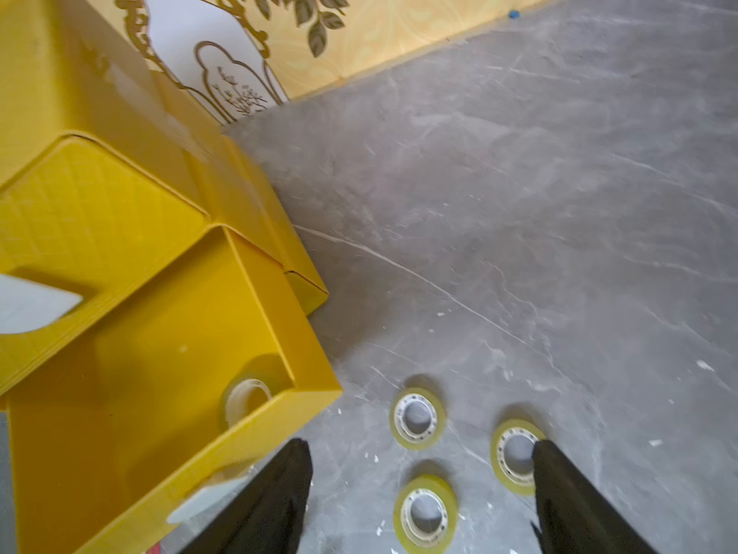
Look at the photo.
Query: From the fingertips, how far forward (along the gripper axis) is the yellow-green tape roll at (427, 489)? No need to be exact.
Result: The yellow-green tape roll at (427, 489) is 9 centimeters ahead.
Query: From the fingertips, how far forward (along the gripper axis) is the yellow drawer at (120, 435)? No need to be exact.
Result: The yellow drawer at (120, 435) is 10 centimeters ahead.
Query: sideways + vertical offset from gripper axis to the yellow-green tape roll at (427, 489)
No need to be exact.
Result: Aligning the claw with the yellow-green tape roll at (427, 489) in the end effector's frame takes 1 centimeter right and 16 centimeters down.
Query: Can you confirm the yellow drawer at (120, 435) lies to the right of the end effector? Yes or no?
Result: no
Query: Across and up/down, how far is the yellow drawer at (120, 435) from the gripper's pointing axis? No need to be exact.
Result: To line the gripper up with the yellow drawer at (120, 435) in its own frame, it should move 23 centimeters left and 12 centimeters down.
